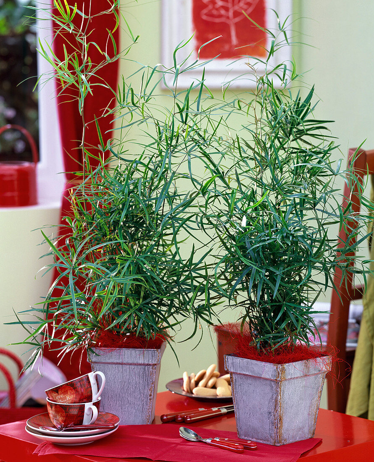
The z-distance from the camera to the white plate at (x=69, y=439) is 5 ft.
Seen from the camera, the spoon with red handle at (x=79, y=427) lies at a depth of 5 ft.
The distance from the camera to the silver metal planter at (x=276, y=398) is 5 ft.
